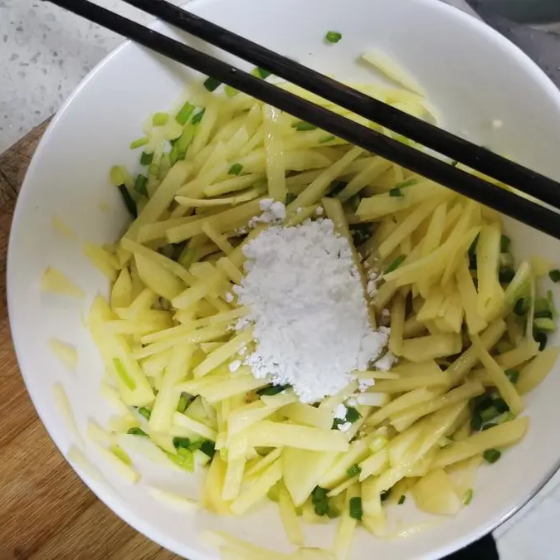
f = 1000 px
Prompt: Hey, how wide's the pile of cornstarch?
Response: 1.6 inches.

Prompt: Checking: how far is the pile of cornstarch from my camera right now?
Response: 12.8 inches.

